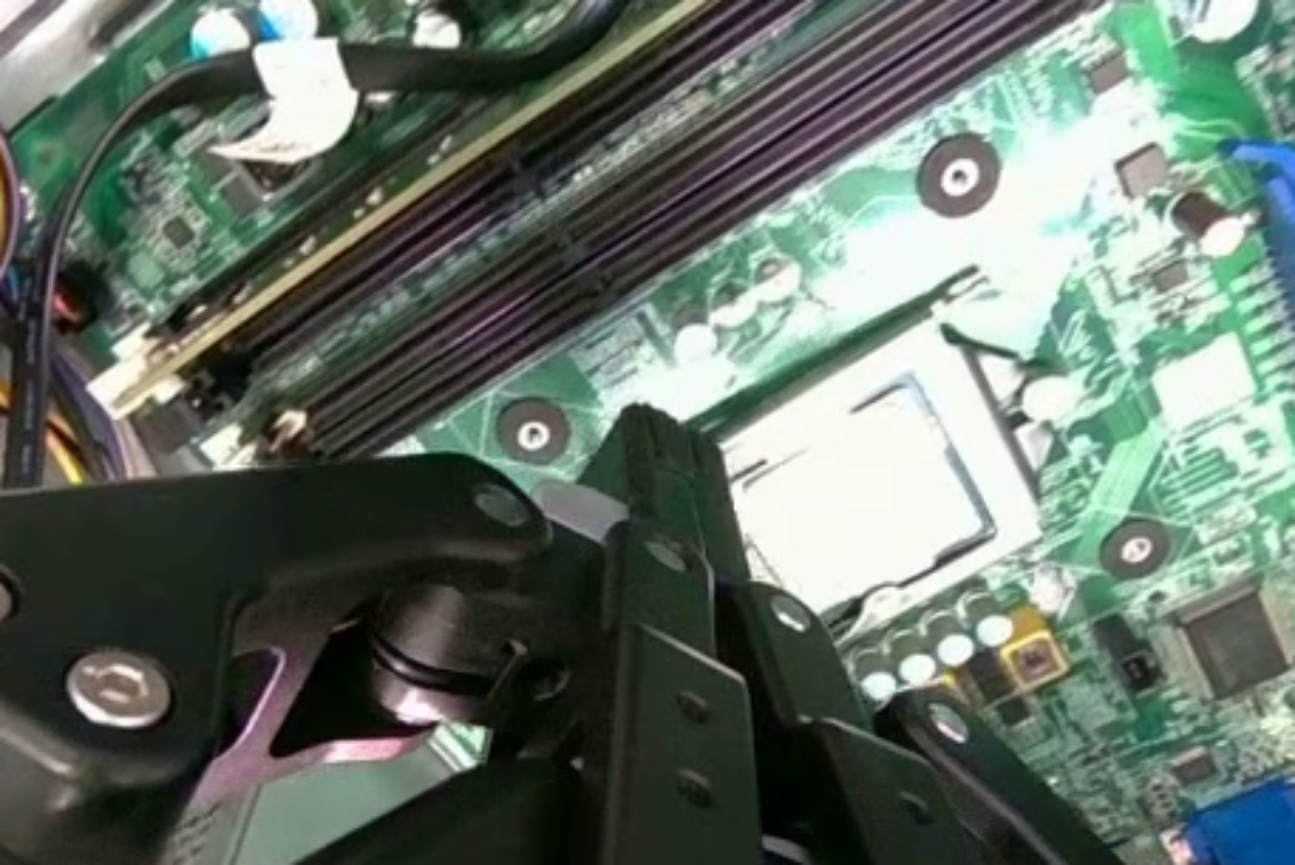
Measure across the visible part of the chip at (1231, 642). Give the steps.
True span ≈ 1.4 cm
Endpoints: (1196, 659), (1273, 624)
Apparent span = √((1273 - 1196)² + (659 - 624)²) = 85 px
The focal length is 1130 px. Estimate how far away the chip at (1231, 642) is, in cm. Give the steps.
Distance = focal length × true span / apparent span = 1130 × 1.4 / 85 = 18.6 cm
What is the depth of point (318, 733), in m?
0.105
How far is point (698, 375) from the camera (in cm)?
18.0
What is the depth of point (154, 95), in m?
0.147
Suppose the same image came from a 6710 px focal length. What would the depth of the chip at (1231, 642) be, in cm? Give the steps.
Distance = focal length × true span / apparent span = 6710 × 1.4 / 85 = 110.5 cm
